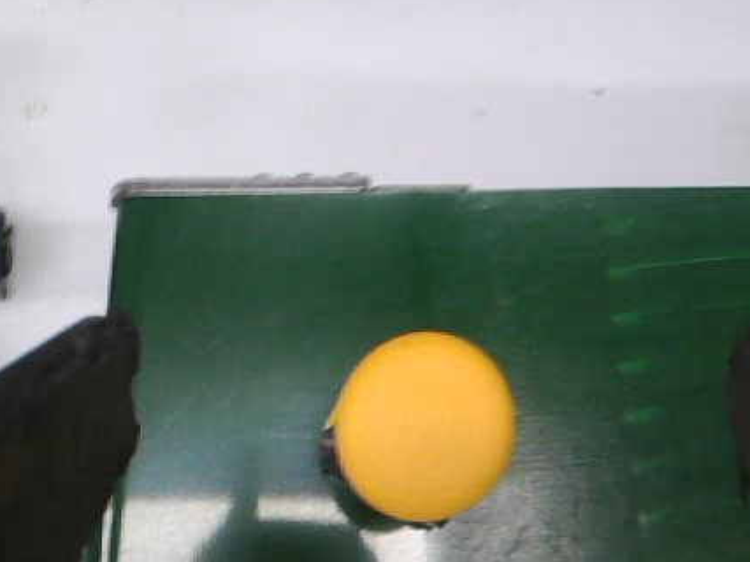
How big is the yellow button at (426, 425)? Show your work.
Actual size ≈ 4.4 cm
Edge pixels: (341, 468), (509, 384)
Apparent size = √((509 − 341)² + (468 − 384)²) = 188 px
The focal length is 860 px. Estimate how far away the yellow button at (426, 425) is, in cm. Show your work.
Distance = focal length × actual size / apparent size = 860 × 4.4 / 188 = 20.1 cm
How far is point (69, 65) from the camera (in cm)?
34.5
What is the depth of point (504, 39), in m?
0.377
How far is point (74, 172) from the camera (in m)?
0.329
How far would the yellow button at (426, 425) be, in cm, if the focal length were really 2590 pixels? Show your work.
Distance = focal length × actual size / apparent size = 2590 × 4.4 / 188 = 60.6 cm
